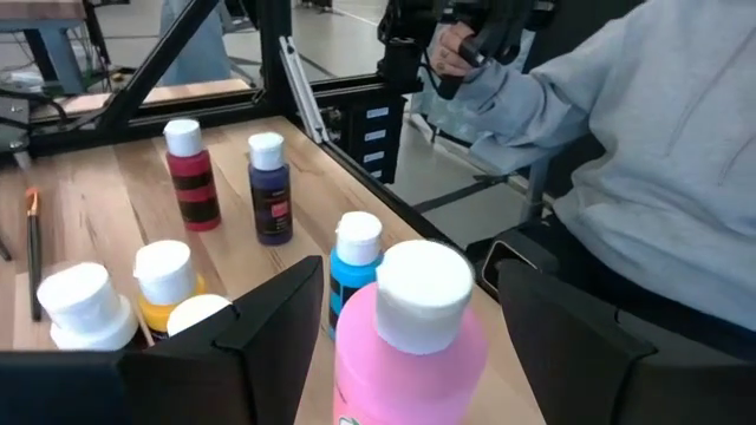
### More than 6 centimetres wide: is that true of the paint bottle @ <268, 169>?
no

### The pink bottle @ <410, 340> or the grey sleeve, farther from camera? Reply in plain English.
The grey sleeve sits farther back.

